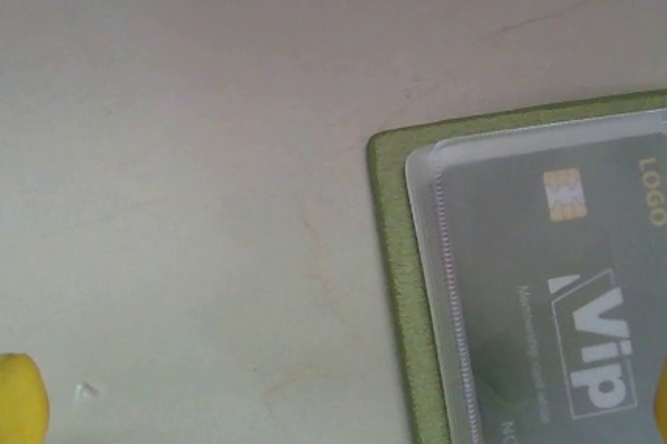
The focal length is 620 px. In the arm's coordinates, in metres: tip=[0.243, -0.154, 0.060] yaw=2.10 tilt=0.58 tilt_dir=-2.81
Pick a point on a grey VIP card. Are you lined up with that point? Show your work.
Grey VIP card: at (568, 239)
Going straight down, the gripper lands at: (323, 333)
Offset right in the image ≈ 0.054 m
Offset up in the image ≈ 0.021 m
Image right, in the arm's axes = (cos(yaw), sin(yaw)) = (cos(2.10), sin(2.10)) = (-0.505, 0.863)
Image up, in the arm's axes = (-sin(yaw), cos(yaw)) = (-0.863, -0.505)
Move = offset right × image right + offset up × image up = 0.054 × (-0.505, 0.863) + 0.021 × (-0.863, -0.505) = (-0.045, 0.036) m
New position = tip + move = (0.243, -0.154) + (-0.045, 0.036) = (0.198, -0.118) m
Length of the move = √((-0.045)² + 0.036²) = 0.058 m
Lined up (within 0.02 m)? 0.058 ≥ 0.02, so no
